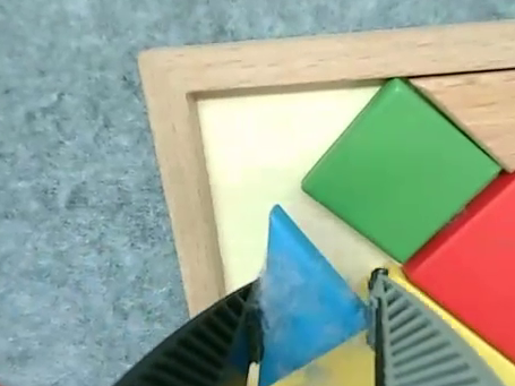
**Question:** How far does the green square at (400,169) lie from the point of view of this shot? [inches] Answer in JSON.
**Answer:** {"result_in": 5}

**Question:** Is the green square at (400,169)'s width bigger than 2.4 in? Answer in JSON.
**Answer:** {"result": false}

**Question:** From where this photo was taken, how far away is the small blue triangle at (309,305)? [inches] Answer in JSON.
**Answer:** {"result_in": 5}

